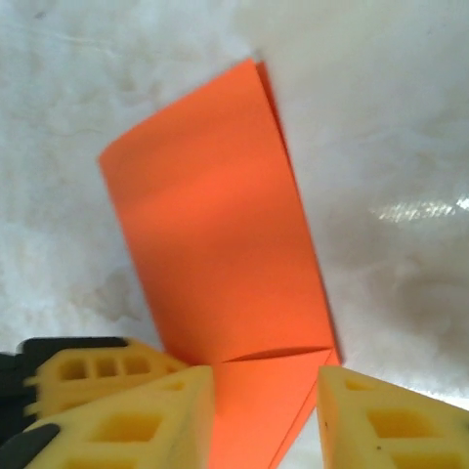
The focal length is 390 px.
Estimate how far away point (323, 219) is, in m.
0.117
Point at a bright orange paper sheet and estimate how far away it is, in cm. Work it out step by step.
Position in the image: (199, 178)
Edge pixels: (176, 103), (293, 438)
Size in pixels = sqrt((293 - 176)**2 + (438 - 103)**2) = 355 px
Actual size ~ 13.4 cm
Distance from the camera = focal length * actual size / size in pixels = 390 * 13.4 / 355 = 14.7 cm
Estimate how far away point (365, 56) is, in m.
0.101
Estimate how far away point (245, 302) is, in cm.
14.3
